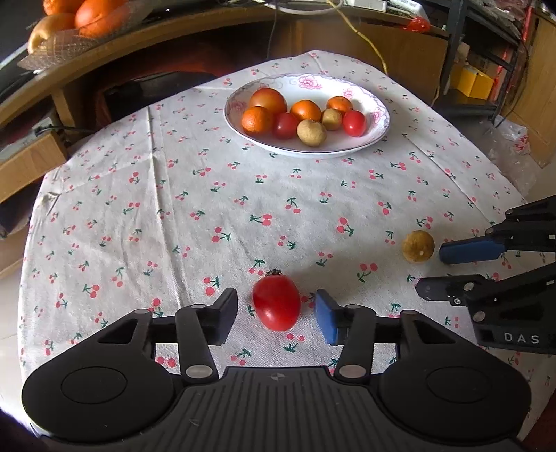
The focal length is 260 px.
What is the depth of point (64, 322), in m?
0.151
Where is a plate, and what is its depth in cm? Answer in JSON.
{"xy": [381, 115], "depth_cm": 25.0}
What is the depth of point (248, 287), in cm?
17.7
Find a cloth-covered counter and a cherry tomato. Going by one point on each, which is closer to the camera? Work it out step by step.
Cloth-covered counter: at (209, 195), depth ≈ 22.6 cm
Cherry tomato: at (276, 301), depth ≈ 13.6 cm
Depths: 13.6 < 22.6
Answer: cherry tomato
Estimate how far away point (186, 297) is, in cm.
17.2
